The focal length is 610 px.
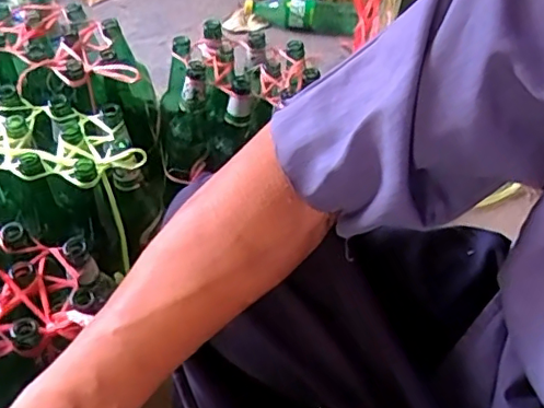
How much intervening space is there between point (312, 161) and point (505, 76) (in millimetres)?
111

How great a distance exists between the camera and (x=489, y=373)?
1.458 ft

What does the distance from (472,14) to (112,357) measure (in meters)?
0.258

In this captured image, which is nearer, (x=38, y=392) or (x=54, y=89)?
(x=38, y=392)

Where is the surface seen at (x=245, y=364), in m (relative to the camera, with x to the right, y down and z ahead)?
(-0.019, 0.118, 0.454)

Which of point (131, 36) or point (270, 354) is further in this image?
point (131, 36)

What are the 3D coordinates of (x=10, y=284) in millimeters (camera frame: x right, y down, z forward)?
(-257, 80, 601)

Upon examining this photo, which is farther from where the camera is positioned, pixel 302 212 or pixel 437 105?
pixel 302 212

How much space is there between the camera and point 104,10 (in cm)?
128.9

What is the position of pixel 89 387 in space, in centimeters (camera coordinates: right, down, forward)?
(-10.3, 10.4, 34.6)

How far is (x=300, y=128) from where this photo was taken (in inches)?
13.61

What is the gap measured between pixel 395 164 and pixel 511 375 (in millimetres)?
211

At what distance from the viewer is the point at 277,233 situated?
1.163 feet

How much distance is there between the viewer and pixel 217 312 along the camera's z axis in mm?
362

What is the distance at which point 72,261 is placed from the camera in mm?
637

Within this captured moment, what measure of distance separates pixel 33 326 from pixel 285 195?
347 mm

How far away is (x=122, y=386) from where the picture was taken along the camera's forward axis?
355 millimetres

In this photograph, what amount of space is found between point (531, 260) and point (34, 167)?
554 mm

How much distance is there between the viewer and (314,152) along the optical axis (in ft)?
1.123

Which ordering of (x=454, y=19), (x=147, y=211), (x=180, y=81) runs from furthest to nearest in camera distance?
(x=180, y=81) → (x=147, y=211) → (x=454, y=19)

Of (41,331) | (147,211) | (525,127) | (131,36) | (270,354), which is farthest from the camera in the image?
(131,36)

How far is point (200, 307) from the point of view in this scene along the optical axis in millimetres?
354

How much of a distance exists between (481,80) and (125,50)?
2.307ft
